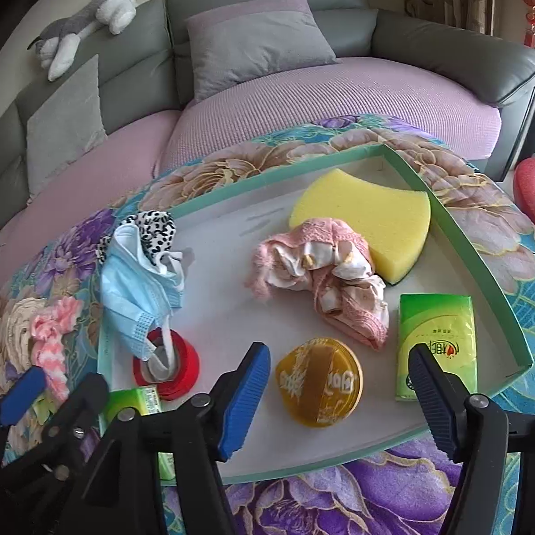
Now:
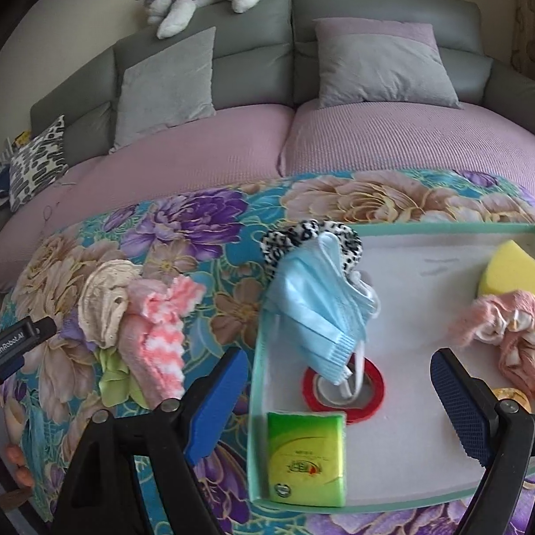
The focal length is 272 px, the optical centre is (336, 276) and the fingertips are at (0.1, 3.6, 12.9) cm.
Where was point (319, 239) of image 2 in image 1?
[117, 232]
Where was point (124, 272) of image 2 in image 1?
[29, 307]
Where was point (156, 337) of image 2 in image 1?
[45, 351]
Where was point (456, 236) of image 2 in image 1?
[280, 184]
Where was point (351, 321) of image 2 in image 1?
[159, 299]
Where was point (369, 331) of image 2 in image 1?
[185, 304]
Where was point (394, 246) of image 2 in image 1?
[218, 215]
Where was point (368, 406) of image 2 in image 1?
[177, 376]
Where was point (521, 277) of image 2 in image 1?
[344, 206]
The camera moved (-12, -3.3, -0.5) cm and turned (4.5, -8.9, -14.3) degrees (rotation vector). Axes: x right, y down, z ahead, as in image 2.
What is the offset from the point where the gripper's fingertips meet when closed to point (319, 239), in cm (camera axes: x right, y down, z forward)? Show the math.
Same point in image 1: (117, 232)
Lens distortion: too large to triangulate
Depth by eye ~ 18.8 cm
Right of the camera = (x - centre x) * depth / focal length = (319 - 336) * 18.8 / 272 = -1.2 cm
Down from the camera = (y - centre y) * depth / focal length = (239 - 276) * 18.8 / 272 = -2.6 cm
From the fingertips = (right, down, depth) - fingertips = (-1.2, -2.6, 18.8) - (0.1, 3.6, 12.9) = (-1.3, -6.2, 5.9) cm
If I closed now, would that point be between the fingertips? no
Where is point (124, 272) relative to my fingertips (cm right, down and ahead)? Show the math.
Same point in image 1: (29, 307)
Lens distortion: too large to triangulate
Depth by eye ~ 21.4 cm
Right of the camera ~ -21.7 cm
Down from the camera ~ -0.4 cm
From the fingertips = (right, down, depth) - fingertips = (-21.7, -0.4, 21.4) - (0.1, 3.6, 12.9) = (-21.8, -4.0, 8.5) cm
If I closed now, would that point be between the fingertips? no
